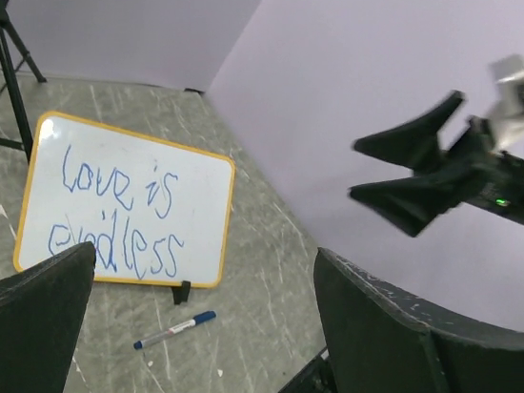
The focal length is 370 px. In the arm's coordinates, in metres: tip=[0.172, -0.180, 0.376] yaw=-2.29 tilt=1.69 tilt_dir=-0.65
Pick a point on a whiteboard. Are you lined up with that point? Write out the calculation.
Whiteboard: at (148, 197)
Spot straight below the gripper: below the picture
Offset right in the picture: about 0.035 m
Offset up in the picture: about 0.310 m
Picture right, in the arm's axes = (cos(yaw), sin(yaw)) = (cos(-2.29), sin(-2.29)) = (-0.659, -0.752)
Picture up, in the arm's axes = (-sin(yaw), cos(yaw)) = (0.752, -0.659)
Move = offset right * picture right + offset up * picture up = 0.035 * (-0.659, -0.752) + 0.310 * (0.752, -0.659) = (0.210, -0.231) m
Target = tip + move = (0.172, -0.180) + (0.210, -0.231) = (0.382, -0.411) m
Distance to move = sqrt(0.210^2 + (-0.231)^2) = 0.312 m
Lined up (within 0.02 m)? 0.312 >= 0.02, so no
